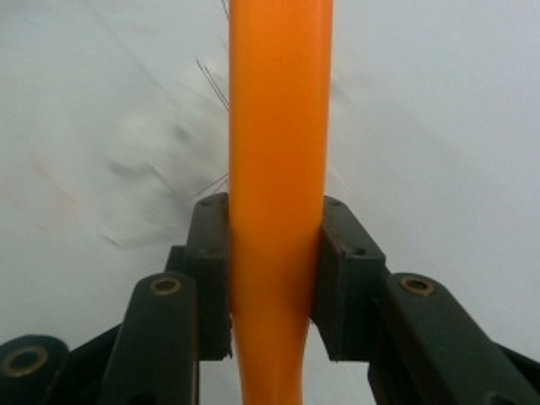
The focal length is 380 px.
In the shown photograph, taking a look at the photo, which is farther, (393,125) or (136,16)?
(136,16)

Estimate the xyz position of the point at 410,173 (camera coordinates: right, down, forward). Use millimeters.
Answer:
(82, -17, 234)

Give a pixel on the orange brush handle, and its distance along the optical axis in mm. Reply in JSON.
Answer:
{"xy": [277, 169], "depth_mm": 84}

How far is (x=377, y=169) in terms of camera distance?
9.21 inches

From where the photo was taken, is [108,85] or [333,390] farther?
[108,85]

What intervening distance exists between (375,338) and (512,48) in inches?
11.09

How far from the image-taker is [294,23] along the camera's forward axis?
7.8cm

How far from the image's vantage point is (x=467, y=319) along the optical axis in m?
0.065

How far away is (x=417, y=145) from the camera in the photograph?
9.55 inches

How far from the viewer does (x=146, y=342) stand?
0.182 ft

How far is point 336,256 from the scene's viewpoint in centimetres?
7.9

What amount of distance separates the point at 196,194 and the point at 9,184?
0.373 ft

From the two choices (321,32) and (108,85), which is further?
(108,85)

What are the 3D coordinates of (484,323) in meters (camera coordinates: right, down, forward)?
(0.108, 0.061, 0.203)

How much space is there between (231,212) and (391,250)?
148mm

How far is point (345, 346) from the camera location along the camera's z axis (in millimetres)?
80

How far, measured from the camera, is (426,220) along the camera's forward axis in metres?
0.223

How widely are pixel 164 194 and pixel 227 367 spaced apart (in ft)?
0.323
